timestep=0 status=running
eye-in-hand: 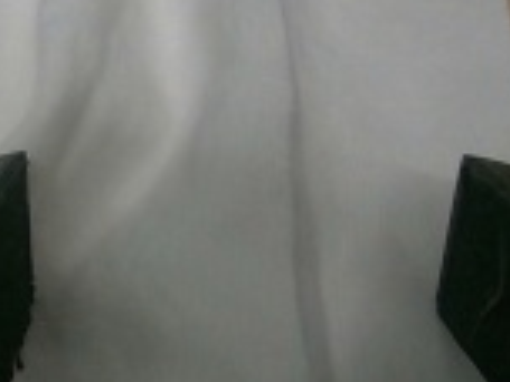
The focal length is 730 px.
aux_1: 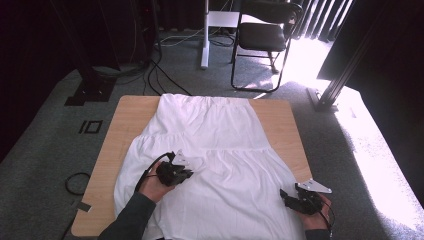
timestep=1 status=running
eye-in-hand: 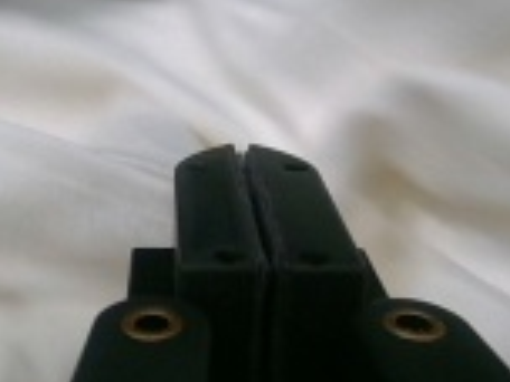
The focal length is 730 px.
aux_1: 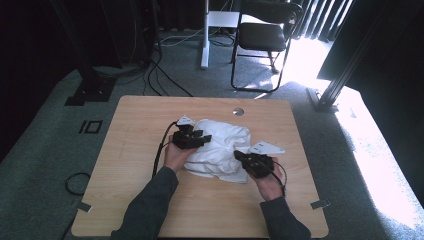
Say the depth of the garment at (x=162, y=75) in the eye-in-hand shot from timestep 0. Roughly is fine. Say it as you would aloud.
twelve centimetres
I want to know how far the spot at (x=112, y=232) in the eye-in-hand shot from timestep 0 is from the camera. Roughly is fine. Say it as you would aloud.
ten centimetres
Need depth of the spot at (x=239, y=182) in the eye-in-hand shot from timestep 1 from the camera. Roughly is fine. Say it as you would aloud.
ten centimetres
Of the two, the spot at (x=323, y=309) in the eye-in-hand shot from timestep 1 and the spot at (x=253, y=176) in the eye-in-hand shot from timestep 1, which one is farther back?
the spot at (x=253, y=176) in the eye-in-hand shot from timestep 1
